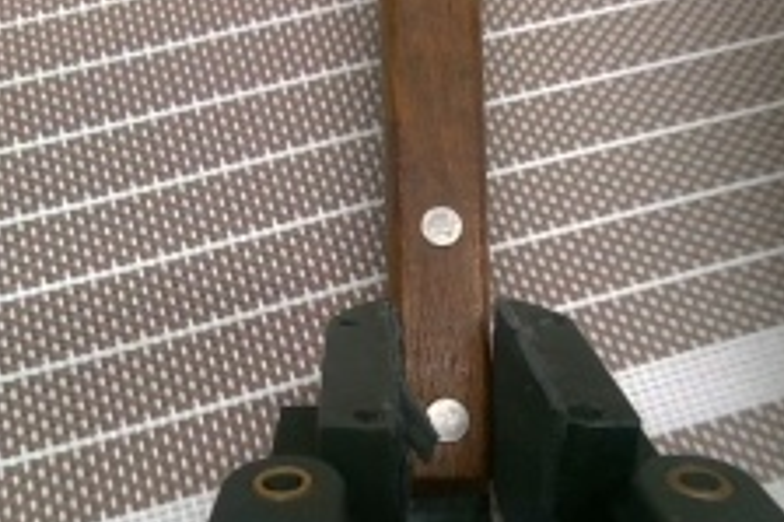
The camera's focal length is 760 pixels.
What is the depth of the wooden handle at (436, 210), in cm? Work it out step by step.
Actual size ≈ 1.2 cm
Opposite edges: (394, 212), (485, 209)
Size in the image = √((485 − 394)² + (212 − 209)²) = 91 px
Distance from the camera = focal length × actual size ÷ size in the image = 760 × 1.2 ÷ 91 = 10.0 cm
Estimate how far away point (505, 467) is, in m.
0.094
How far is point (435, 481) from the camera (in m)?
0.097
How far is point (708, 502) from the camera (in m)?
0.071
